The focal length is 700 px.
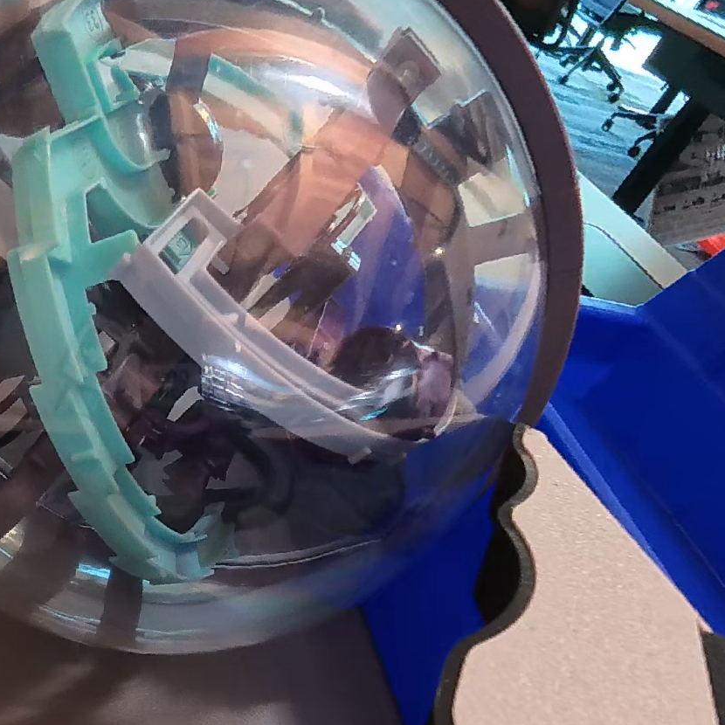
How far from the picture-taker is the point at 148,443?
0.354 ft

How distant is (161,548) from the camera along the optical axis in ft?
0.366

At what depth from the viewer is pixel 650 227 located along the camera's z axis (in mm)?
2783

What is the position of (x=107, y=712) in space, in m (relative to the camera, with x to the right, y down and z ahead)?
(-0.066, 0.093, 0.166)

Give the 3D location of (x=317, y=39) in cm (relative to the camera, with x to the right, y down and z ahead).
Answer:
(-0.9, -5.1, 12.6)

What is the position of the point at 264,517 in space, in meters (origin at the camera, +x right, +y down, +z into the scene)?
(-0.017, 0.027, 0.119)

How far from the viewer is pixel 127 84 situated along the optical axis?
0.113m

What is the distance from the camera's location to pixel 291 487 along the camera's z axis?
119mm

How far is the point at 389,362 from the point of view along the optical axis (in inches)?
4.82

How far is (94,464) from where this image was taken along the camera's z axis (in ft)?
0.329

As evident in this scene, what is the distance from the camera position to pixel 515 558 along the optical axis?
0.099 metres

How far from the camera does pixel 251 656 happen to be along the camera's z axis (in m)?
0.201
